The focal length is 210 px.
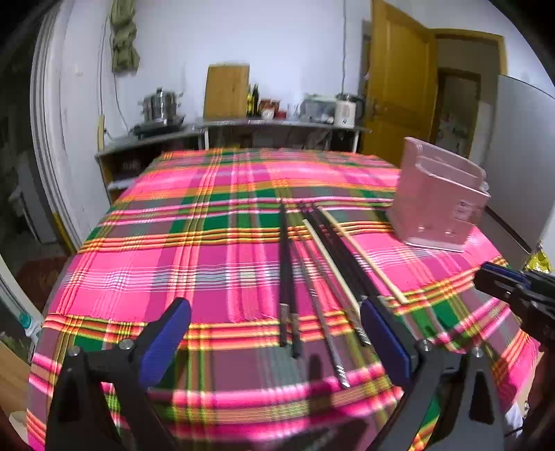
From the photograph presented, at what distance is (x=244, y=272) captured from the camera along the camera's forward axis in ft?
0.712

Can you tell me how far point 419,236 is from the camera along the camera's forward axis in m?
0.261

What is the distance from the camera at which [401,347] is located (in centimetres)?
6.5

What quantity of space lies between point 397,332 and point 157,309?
19.1 centimetres

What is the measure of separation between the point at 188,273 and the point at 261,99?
1616 mm

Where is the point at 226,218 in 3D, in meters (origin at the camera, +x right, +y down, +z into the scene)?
(-0.067, -0.029, 0.294)

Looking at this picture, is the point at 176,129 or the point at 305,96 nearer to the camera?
the point at 176,129

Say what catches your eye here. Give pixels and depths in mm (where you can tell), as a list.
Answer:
- plaid tablecloth (166,249): 236 mm
- grey fridge (520,145)

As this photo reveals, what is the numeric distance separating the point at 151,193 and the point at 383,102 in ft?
5.502

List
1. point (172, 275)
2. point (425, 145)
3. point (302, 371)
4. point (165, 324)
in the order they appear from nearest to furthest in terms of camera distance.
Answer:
point (165, 324), point (302, 371), point (172, 275), point (425, 145)

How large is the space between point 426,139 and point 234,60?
1.845m

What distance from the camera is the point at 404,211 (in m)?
0.273

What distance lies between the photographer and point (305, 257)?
23.9 cm

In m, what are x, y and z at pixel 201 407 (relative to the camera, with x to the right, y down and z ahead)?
(-0.050, 0.118, 0.108)

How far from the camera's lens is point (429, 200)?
22.7cm

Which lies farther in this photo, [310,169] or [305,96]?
[305,96]

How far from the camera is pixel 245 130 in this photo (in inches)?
56.34

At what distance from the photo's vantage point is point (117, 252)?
225mm
